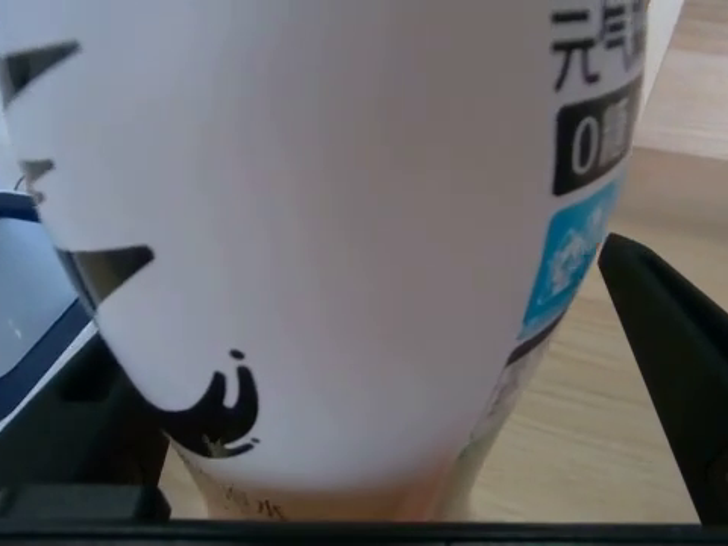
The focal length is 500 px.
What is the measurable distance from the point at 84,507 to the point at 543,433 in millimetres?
184

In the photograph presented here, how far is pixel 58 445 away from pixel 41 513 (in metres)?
0.01

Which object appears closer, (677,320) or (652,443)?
(677,320)

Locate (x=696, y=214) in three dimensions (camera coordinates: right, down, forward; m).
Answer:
(0.239, -0.042, 0.354)

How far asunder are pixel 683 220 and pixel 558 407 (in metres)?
0.22

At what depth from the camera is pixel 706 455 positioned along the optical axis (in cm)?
8.2

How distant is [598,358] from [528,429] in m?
0.06

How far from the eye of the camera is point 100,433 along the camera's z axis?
6.9 cm

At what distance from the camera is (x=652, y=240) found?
0.33 metres

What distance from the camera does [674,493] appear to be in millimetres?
185

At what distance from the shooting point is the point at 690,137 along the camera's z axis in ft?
1.23

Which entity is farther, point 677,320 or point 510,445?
point 510,445

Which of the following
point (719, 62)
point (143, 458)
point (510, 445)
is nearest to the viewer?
point (143, 458)

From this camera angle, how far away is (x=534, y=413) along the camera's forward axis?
0.21m

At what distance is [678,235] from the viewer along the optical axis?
1.094 ft

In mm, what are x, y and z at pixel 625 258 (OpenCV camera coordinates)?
(58, -3, 110)

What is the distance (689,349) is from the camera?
0.284 ft

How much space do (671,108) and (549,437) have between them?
292 mm

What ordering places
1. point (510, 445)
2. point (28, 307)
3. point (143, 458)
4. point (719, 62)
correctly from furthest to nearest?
point (719, 62)
point (510, 445)
point (28, 307)
point (143, 458)

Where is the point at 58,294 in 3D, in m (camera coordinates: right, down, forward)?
(-0.098, 0.007, 0.161)

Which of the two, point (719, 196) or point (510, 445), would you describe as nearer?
point (510, 445)

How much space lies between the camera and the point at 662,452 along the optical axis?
198 mm
